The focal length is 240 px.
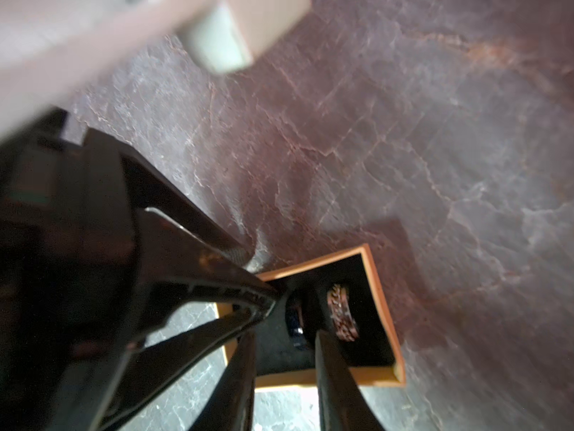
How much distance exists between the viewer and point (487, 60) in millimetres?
101

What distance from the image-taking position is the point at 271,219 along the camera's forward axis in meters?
0.138

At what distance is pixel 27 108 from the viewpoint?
1.44 inches

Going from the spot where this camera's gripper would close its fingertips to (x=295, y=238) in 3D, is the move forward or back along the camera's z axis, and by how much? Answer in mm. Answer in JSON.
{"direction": "forward", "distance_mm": 36}

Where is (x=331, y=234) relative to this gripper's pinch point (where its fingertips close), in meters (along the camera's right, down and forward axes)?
(0.024, -0.040, 0.028)

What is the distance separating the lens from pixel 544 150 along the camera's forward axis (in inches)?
3.69

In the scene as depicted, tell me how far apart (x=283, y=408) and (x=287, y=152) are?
0.428 feet

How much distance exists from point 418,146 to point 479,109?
2.6 centimetres

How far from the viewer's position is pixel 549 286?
93 millimetres

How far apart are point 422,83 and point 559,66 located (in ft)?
0.148

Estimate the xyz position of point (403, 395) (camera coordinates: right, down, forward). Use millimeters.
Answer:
(52, 75, 110)

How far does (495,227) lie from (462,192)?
1.7cm

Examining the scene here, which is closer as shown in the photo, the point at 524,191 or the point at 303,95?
the point at 524,191

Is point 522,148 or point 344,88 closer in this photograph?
point 522,148

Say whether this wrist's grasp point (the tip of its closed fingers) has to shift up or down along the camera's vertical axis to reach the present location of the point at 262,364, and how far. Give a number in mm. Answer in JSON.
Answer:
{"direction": "down", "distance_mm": 21}

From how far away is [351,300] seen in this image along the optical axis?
109 mm

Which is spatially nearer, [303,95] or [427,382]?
[427,382]

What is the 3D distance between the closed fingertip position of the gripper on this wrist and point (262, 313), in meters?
0.019

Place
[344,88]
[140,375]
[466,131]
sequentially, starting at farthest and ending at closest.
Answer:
[344,88] → [466,131] → [140,375]

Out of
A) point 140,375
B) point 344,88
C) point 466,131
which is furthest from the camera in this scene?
point 344,88

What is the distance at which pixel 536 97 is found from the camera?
3.73 inches

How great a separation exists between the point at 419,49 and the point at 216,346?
0.487 ft

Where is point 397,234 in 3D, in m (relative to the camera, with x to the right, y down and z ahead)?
(0.050, 0.008, 0.113)

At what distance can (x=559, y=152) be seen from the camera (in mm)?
92

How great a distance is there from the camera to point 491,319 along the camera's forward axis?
0.324 feet

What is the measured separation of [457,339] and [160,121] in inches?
8.32

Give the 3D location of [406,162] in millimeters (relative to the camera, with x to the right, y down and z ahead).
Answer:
(55, -23, 112)
